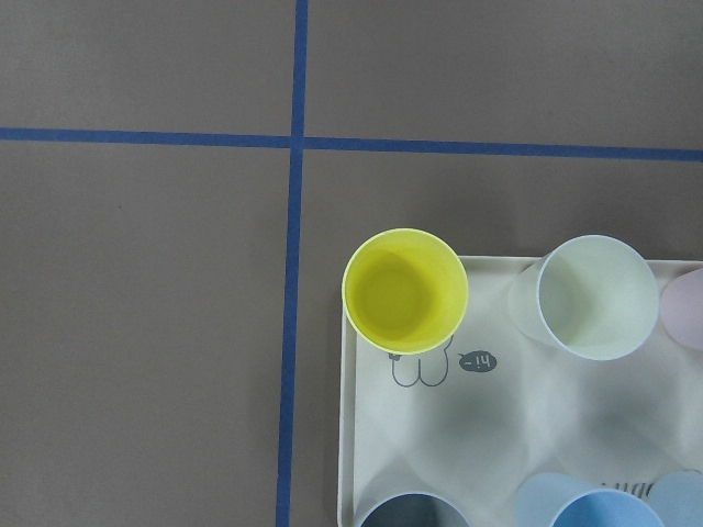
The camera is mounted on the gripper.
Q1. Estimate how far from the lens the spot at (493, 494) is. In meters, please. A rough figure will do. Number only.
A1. 0.38

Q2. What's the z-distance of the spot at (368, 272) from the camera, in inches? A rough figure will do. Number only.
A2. 15

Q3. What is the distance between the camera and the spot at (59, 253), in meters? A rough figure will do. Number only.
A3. 0.39

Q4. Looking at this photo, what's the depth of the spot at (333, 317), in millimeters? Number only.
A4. 390

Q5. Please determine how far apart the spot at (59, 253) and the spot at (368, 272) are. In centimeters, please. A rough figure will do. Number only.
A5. 24

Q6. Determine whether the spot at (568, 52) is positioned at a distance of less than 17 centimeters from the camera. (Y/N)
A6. N

